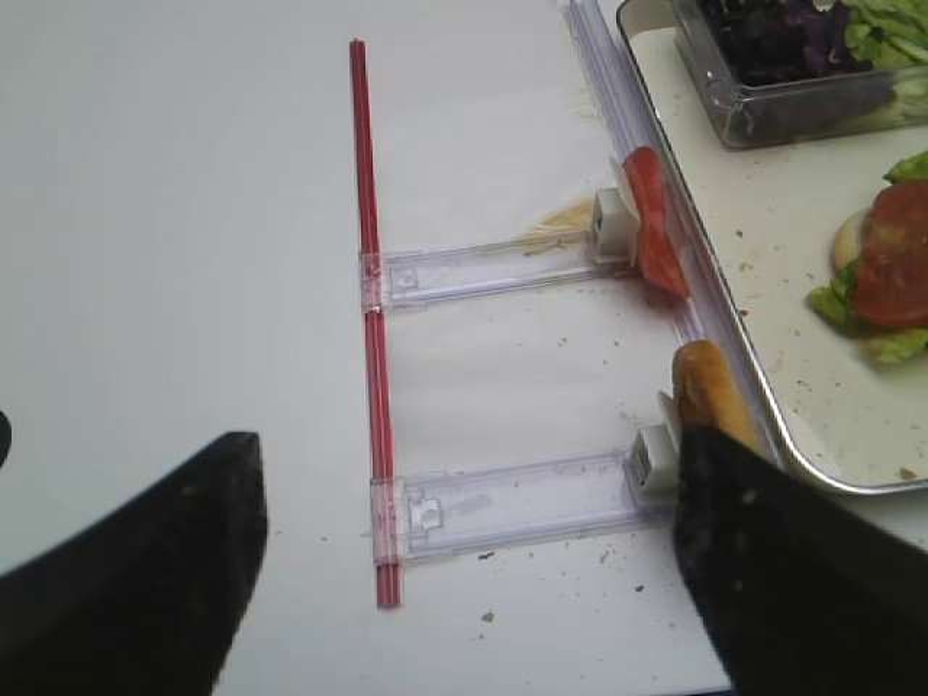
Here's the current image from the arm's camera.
jaw tip to the tomato slice at (659, 264) distance (cm) ... 26.2
